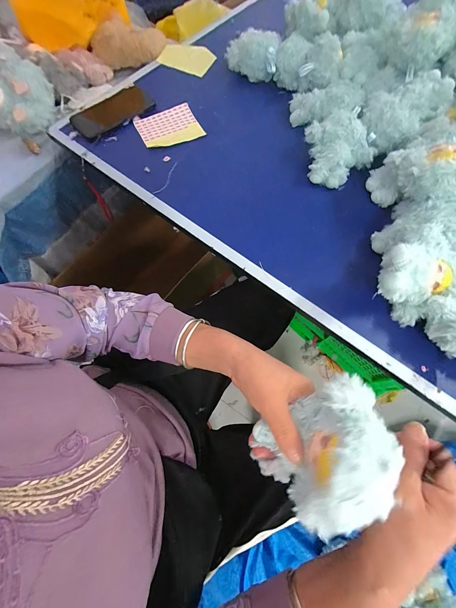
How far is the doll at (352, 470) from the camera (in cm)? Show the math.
Endpoints: (298, 399), (372, 524)
Real size ≈ 12.8 cm
Size in the image = √((372 - 298)² + (524 - 399)²) = 145 px
Focal length ≈ 250 px
Depth = focal length · real size / size in the image = 250 · 12.8 / 145 = 22.1 cm
